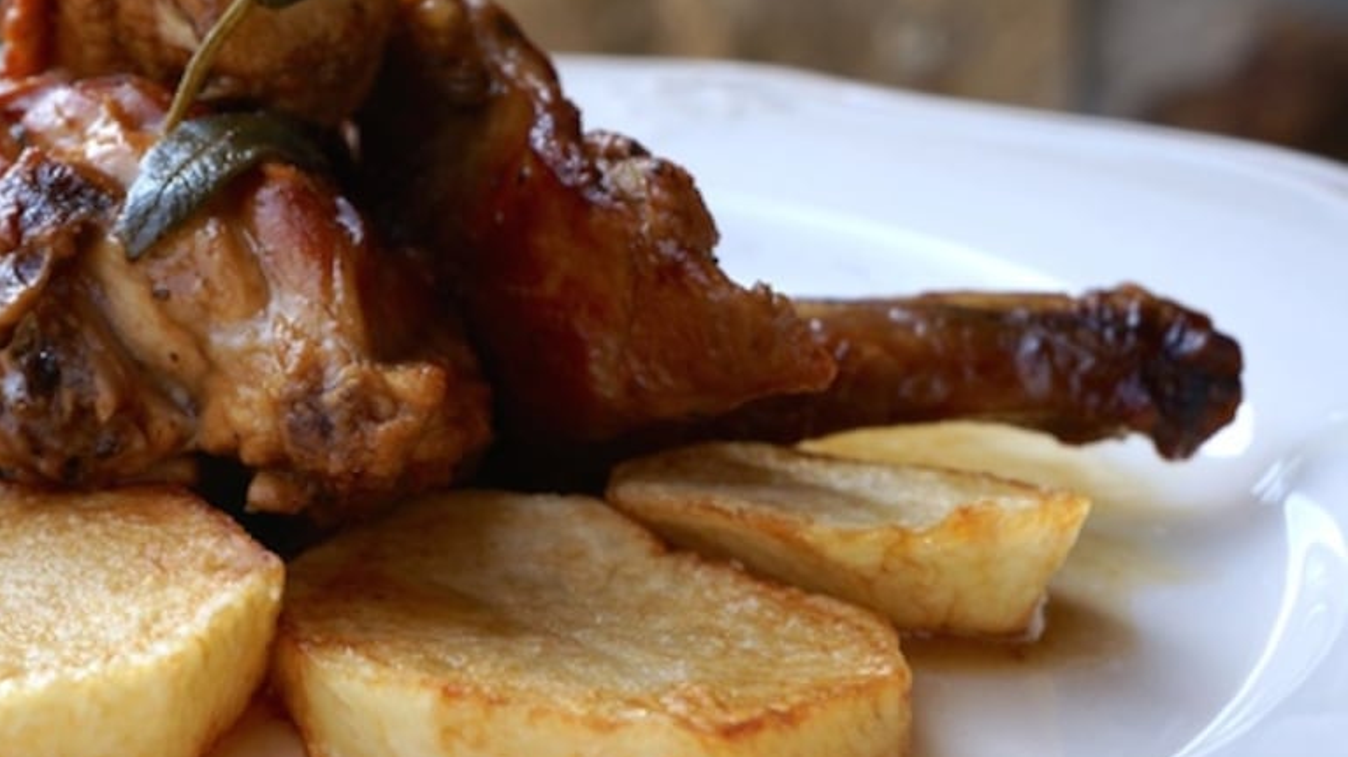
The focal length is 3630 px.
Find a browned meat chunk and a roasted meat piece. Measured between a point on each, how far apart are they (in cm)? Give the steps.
Browned meat chunk: at (190, 315), depth ~ 34.5 cm
Roasted meat piece: at (663, 304), depth ~ 35.6 cm
Difference across the image ~ 4.6 cm
Depth difference = 35.6 - 34.5 = 1.1 cm
Distance = sqrt(difference across the image**2 + depth difference**2) = sqrt(4.6**2 + 1.1**2) = 4.7 cm
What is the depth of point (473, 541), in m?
0.356
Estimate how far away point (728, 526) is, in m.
0.354
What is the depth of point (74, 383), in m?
0.345
